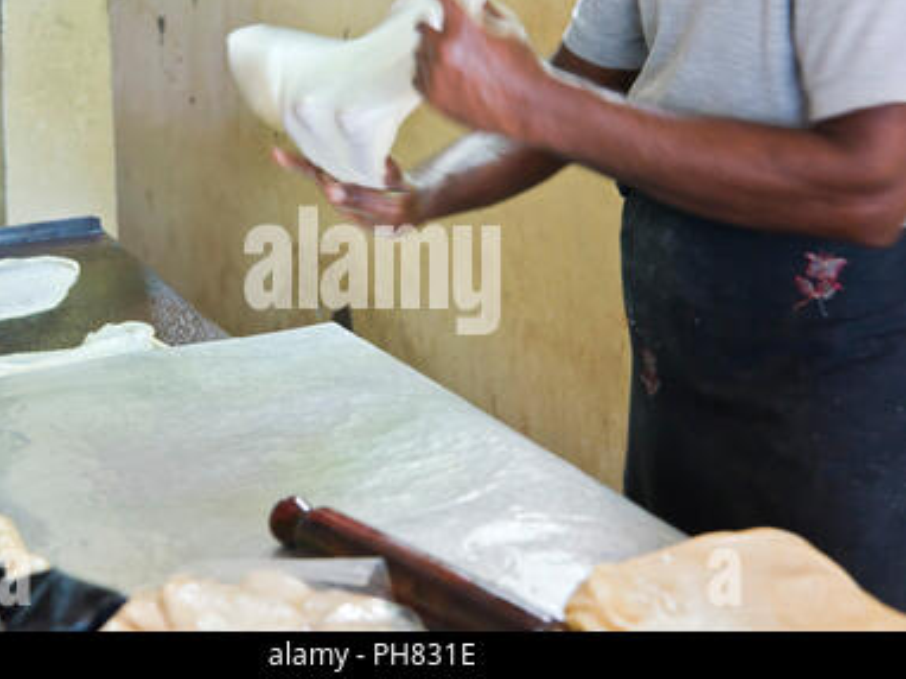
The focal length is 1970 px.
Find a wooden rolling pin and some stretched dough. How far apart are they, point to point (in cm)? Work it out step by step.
Wooden rolling pin: pixel (406, 573), depth ≈ 176.5 cm
Stretched dough: pixel (359, 72), depth ≈ 198.4 cm
Gap in the image plane ≈ 47.7 cm
Depth gap = 198.4 - 176.5 = 21.9 cm
Distance = sqrt(gap in the image plane^2 + depth gap^2) = sqrt(47.7^2 + 21.9^2) = 52.5 cm
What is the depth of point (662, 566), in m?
1.782
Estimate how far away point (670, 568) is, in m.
1.776
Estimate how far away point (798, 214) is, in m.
1.977
